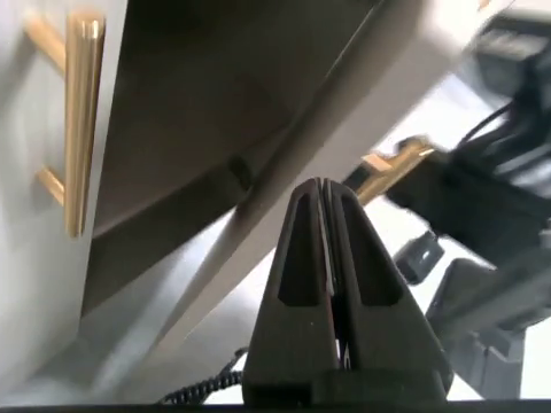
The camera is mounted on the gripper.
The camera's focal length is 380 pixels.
Could you tell me how far apart the spot at (229,98) and the spot at (126,127) really are? Report lengths in meters. Number only.

0.169

How far away does the spot at (134,22) sit from the point where this was shot? Report lengths in meters. Number only.

0.522

What's the length of the vector from the spot at (168,127) to the spot at (45,394)? Report lengths in meters. Number only.

0.477

Looking at this photo, is the spot at (45,394) or the spot at (126,127) farther from where the picture was taken?

spot at (45,394)

What's the distance from my viewpoint to the spot at (168,127)? Report lengths in meters. Number only.

0.469

Could you estimate how far the spot at (219,30) is from the camera? Report lengths in meters. Number only.

0.591

Quick one: the spot at (137,171) or the spot at (229,98), which is farther out from the camera?

spot at (229,98)

